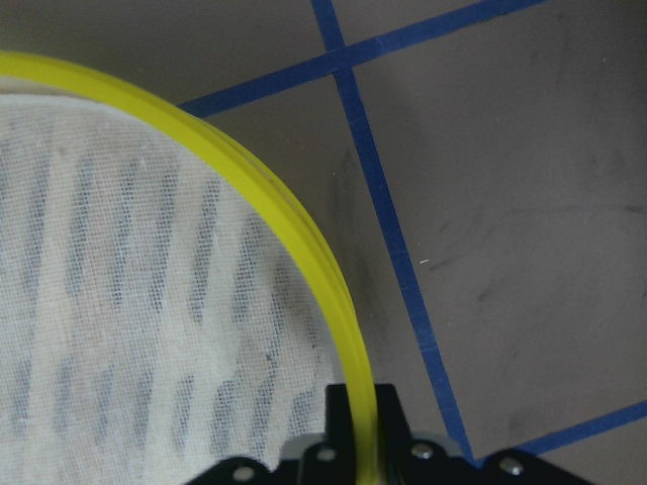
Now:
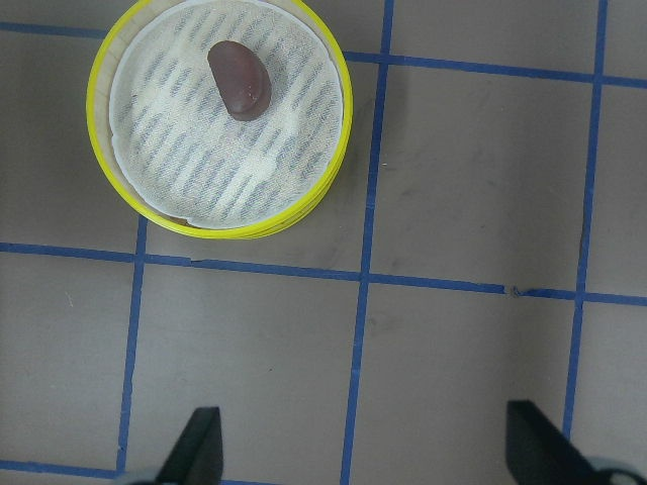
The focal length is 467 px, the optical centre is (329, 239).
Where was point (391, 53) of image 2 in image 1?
[348, 44]
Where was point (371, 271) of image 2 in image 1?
[477, 455]
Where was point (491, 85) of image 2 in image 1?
[567, 21]
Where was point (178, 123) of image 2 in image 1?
out of view
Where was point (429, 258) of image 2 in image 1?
[569, 389]
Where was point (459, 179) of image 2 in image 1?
[572, 228]
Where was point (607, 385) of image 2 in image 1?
out of view
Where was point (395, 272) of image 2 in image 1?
[520, 438]
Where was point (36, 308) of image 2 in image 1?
out of view
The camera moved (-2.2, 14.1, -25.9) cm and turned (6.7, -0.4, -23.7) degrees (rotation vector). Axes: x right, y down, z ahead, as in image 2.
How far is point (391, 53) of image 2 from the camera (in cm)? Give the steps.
Match in image 1: (348, 44)
Lens distortion: small
Corrected for the turn = (348, 44) rotated by (-6.7, 0.4, 23.7) degrees = (413, 127)
Parallax in y = 127 - 53 = 74 px
Pixels from centre = 127 - 239 = -112 px
Depth = (focal length × move down - pixels from centre × move ahead) / parallax = (467 × 14.1 - (-112) × (-25.9)) / 74 = (6584.7 - 2900.8) / 74 = 3683.9 / 74 = 49.8 cm
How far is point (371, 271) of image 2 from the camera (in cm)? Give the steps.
Match in image 1: (477, 455)
Lens distortion: small
Corrected for the turn = (477, 455) rotated by (-6.7, 0.4, 23.7) degrees = (373, 571)
Parallax in y = 571 - 271 = 300 px
Pixels from centre = 571 - 239 = 332 px
Depth = (focal length × move down - pixels from centre × move ahead) / parallax = (467 × 14.1 - 332 × (-25.9)) / 300 = (6584.7 - (-8598.8)) / 300 = 15183.5 / 300 = 50.6 cm
